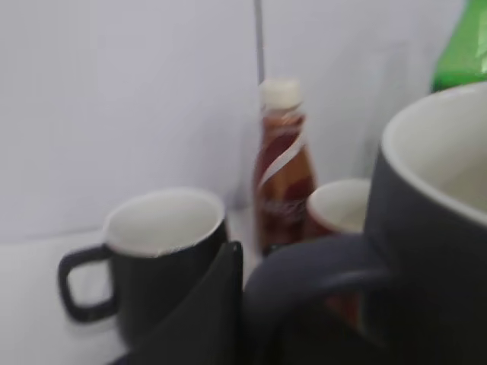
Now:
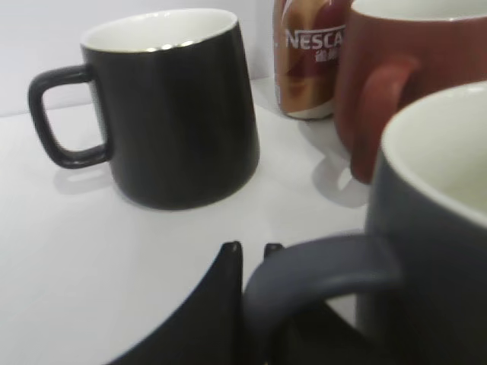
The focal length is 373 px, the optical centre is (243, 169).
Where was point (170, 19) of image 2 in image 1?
[172, 194]
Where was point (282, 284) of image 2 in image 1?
on the gripper
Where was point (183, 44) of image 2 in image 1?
[182, 246]
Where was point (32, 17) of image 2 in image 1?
[54, 162]
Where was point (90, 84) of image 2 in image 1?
[106, 260]
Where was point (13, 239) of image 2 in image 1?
out of view
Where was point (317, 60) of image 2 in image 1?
[287, 222]
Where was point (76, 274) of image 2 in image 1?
out of view
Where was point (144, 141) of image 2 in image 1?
[145, 311]
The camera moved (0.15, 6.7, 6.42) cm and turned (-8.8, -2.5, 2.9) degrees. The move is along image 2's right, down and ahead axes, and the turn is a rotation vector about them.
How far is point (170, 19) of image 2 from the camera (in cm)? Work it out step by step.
Match in image 1: (172, 194)
Lens distortion: small
With the camera's turn undone = (172, 194) rotated by (8.8, 2.5, -2.9) degrees = (189, 140)
Disparity in y = 140 - 19 = 121 px
Pixels from centre = 140 - 169 = -29 px
Depth = (focal length * move down - pixels from centre * move ahead) / disparity = (373 * 6.7 - (-29) * 6.42) / 121 = (2499.1 - (-186.18)) / 121 = 2685.28 / 121 = 22.2 cm
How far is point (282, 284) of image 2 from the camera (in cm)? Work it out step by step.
Match in image 1: it moves with the camera, so can't triangulate
Estimated depth ~ 7.5 cm
